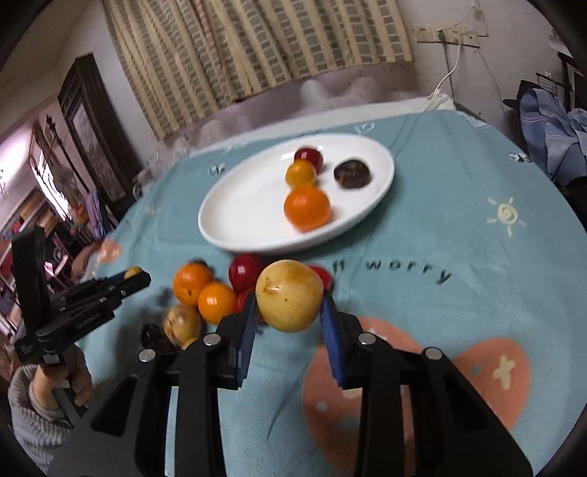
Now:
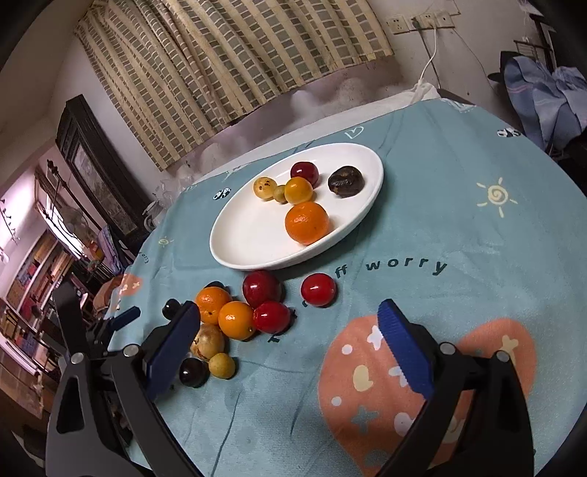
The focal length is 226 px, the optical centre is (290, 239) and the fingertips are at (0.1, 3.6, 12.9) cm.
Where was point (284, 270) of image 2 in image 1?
[276, 258]
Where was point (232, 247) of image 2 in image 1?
[222, 225]
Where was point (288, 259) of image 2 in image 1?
[282, 247]
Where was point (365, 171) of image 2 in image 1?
[374, 167]
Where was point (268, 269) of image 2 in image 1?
[260, 253]
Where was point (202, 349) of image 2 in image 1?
[177, 332]
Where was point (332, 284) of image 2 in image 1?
[327, 279]
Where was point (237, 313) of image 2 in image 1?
[220, 296]
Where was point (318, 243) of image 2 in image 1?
[317, 233]
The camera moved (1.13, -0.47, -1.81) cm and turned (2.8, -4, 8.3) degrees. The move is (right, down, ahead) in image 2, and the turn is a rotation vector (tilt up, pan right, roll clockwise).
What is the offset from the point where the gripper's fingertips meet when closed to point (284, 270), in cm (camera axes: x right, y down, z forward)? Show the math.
Match in image 1: (276, 258)
Lens distortion: small
Corrected for the turn = (276, 258) rotated by (-2.8, 4, -8.3) degrees = (295, 270)
Disparity in x = 295 - 284 = 11 px
Pixels from centre = 295 - 290 = 5 px
Depth = (focal length · move right - pixels from centre · move ahead) / disparity = (226 · 1.13 - 5 · (-1.81)) / 11 = (255.38 - (-9.05)) / 11 = 264.43 / 11 = 24.0 cm
Right of the camera = (x - centre x) · depth / focal length = (284 - 290) · 24.0 / 226 = -0.6 cm
Down from the camera = (y - centre y) · depth / focal length = (270 - 239) · 24.0 / 226 = 3.3 cm
Offset = (right, down, depth) - fingertips = (-0.6, 3.3, 24.0) - (0.1, 3.6, 12.9) = (-0.7, -0.3, 11.1) cm
If I closed now, would that point be between the fingertips? no
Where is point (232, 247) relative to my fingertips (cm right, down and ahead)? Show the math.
Match in image 1: (222, 225)
Lens distortion: small
Corrected for the turn = (222, 225) rotated by (-2.8, 4, -8.3) degrees = (238, 245)
Disparity in x = 238 - 232 = 6 px, too small to triangulate
Depth ≈ 30.9 cm
Right of the camera ≈ -8.1 cm
Down from the camera ≈ 1.1 cm
Offset = (right, down, depth) - fingertips = (-8.1, 1.1, 30.9) - (0.1, 3.6, 12.9) = (-8.2, -2.5, 18.0) cm
If I closed now, would that point be between the fingertips? no
